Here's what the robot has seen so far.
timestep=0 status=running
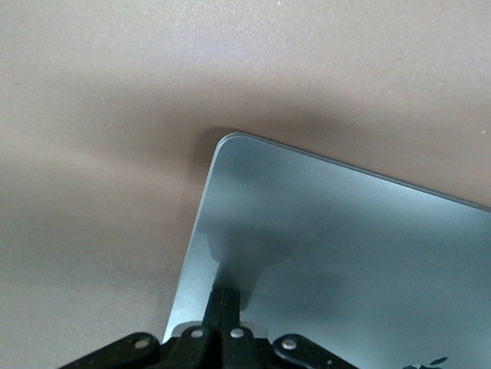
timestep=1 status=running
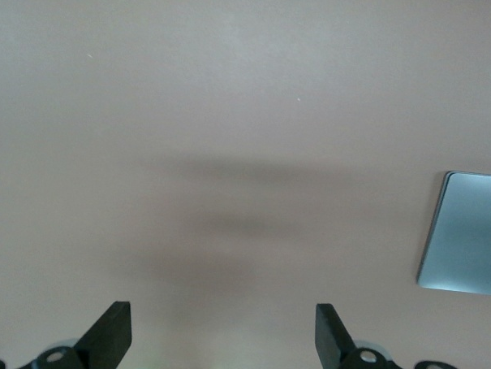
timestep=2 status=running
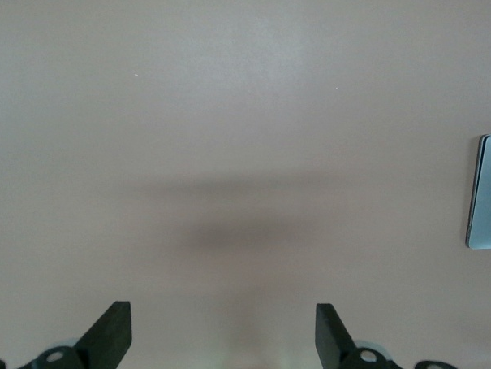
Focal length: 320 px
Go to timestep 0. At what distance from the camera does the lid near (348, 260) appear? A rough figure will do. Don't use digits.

Six inches

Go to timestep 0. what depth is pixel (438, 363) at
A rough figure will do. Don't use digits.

Seven inches

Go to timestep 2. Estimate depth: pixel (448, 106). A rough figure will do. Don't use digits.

Twenty-one inches

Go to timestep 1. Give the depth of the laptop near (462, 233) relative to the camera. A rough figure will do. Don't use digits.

Twenty inches

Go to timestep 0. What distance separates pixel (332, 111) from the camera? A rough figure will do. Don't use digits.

Five inches

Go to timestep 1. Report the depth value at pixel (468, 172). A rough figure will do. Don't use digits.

Twenty inches

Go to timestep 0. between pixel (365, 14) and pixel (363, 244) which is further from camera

Pixel (363, 244)

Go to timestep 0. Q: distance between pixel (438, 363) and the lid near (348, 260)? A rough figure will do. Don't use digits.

Four inches

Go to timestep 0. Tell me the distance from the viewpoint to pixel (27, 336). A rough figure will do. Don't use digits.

Seven inches

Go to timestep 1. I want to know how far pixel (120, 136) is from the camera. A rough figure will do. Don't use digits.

Twenty inches

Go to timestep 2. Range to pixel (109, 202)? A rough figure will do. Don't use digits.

Twenty-two inches

